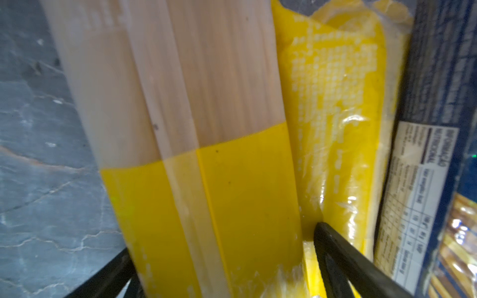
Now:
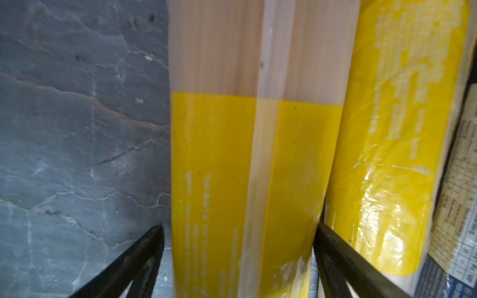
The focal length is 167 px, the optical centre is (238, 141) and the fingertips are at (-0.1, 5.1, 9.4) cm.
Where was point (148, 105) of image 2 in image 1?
[62, 148]
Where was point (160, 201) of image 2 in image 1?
[85, 243]
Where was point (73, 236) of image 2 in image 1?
out of view
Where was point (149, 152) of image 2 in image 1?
[68, 195]
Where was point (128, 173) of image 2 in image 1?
[45, 217]
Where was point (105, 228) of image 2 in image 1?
[24, 274]
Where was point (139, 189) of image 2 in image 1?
[60, 232]
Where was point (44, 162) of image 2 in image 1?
out of view
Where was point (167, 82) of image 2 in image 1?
[80, 125]
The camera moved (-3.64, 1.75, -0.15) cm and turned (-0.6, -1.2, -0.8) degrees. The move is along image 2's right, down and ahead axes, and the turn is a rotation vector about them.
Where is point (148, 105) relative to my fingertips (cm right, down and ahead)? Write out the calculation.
In image 1: (62, 148)
Lens distortion: small
Corrected for the turn = (62, 148) rotated by (0.6, 1.2, 0.8) degrees = (69, 144)
Parallax in x = 69 − 148 = -79 px
Pixels from centre = 69 − 238 = -169 px
Depth = (focal length × move right − pixels from centre × move ahead) ÷ parallax = (167 × (-3.64) − (-169) × (-0.15)) ÷ (-79) = (-607.88 − 25.35) ÷ (-79) = -633.23 ÷ (-79) = 8.0 cm
Right of the camera = (x − centre x) × depth ÷ focal length = (148 − 238) × 8.0 ÷ 167 = -4.3 cm
Down from the camera = (y − centre y) × depth ÷ focal length = (105 − 141) × 8.0 ÷ 167 = -1.7 cm
Offset = (right, down, depth) − fingertips = (-4.3, -1.7, 8.0) − (-0.1, 5.1, 9.4) = (-4.2, -6.8, -1.4) cm
Between the fingers? no
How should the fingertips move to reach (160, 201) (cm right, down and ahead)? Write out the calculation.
In image 1: (85, 243)
Lens distortion: small
Corrected for the turn = (85, 243) rotated by (0.6, 1.2, 0.8) degrees = (91, 237)
Parallax in x = 91 − 160 = -69 px
Pixels from centre = 91 − 238 = -147 px
Depth = (focal length × move right − pixels from centre × move ahead) ÷ parallax = (167 × (-3.64) − (-147) × (-0.15)) ÷ (-69) = (-607.88 − 22.05) ÷ (-69) = -629.93 ÷ (-69) = 9.1 cm
Right of the camera ≈ -4.3 cm
Down from the camera ≈ 3.0 cm
Offset = (right, down, depth) − fingertips = (-4.3, 3.0, 9.1) − (-0.1, 5.1, 9.4) = (-4.2, -2.1, -0.3) cm
Between the fingers? no
